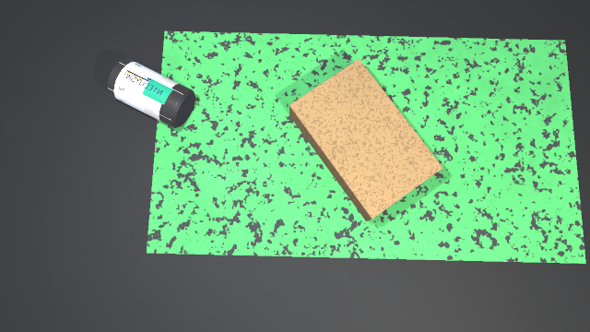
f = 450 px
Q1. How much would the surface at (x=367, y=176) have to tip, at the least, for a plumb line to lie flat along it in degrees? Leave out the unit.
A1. 90

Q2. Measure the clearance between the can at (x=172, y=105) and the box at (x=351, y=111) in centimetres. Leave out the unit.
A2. 15.1

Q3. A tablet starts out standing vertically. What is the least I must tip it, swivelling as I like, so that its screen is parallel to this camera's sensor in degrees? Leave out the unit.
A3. 79

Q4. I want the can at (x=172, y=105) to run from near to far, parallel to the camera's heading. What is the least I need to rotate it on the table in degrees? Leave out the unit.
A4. 64

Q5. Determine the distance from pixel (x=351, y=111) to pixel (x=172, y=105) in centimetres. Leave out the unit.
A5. 26.9

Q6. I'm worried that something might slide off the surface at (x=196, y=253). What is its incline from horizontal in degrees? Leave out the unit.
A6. 1

